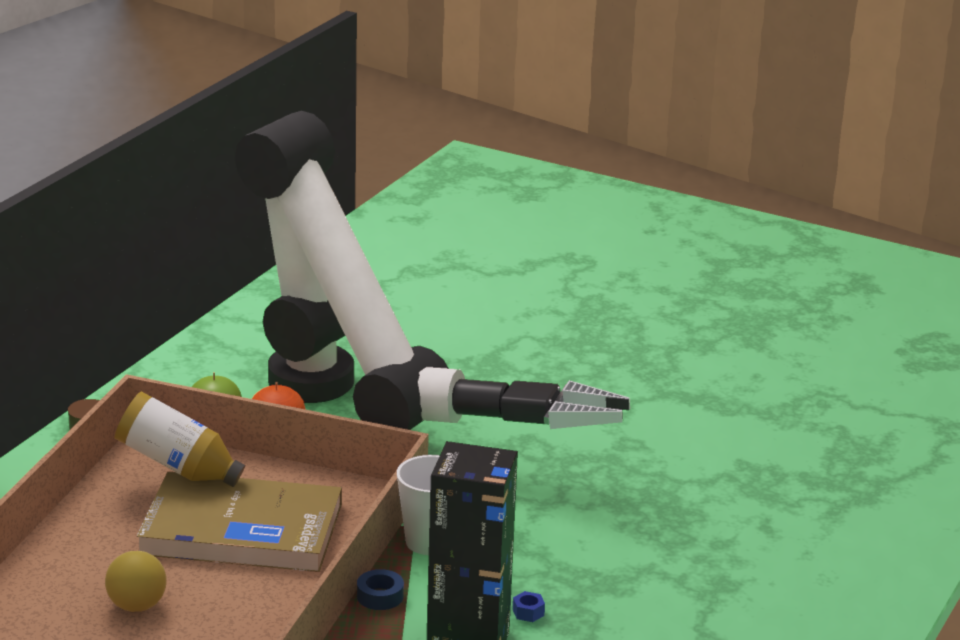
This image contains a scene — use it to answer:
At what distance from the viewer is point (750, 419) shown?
111.89 inches

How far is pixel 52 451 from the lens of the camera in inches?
101.16

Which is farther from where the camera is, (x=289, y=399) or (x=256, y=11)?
(x=256, y=11)

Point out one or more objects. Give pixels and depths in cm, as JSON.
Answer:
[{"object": "bottle", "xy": [176, 441], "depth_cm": 256.9}]

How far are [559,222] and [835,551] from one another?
3.091ft

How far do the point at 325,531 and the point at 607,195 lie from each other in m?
1.101

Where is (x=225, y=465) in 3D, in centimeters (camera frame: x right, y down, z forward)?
(-29.9, 17.1, 258.4)

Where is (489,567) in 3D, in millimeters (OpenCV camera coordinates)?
(10, 258, 2287)

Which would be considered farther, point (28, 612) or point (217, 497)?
point (217, 497)

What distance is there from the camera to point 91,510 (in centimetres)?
259.2

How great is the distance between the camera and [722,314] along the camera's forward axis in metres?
3.105

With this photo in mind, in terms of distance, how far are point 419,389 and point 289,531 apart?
0.255 metres

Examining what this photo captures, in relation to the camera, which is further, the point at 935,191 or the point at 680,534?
the point at 935,191

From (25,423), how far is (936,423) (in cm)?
124.6

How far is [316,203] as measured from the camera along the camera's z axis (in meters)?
2.717

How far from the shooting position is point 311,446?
2.689 meters

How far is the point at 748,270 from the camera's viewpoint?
10.612ft

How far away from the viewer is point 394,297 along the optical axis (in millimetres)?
3119
